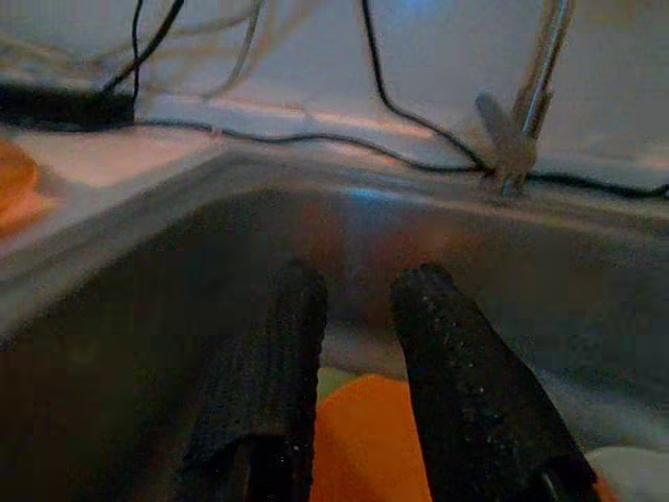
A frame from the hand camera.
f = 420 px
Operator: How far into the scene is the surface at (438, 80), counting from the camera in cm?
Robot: 39.2 centimetres
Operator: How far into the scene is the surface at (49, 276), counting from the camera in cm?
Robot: 18.3 centimetres
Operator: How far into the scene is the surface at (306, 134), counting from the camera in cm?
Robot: 44.0 centimetres
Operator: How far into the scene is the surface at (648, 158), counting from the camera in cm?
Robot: 40.5 centimetres
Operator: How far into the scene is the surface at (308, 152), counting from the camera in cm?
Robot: 42.4 centimetres
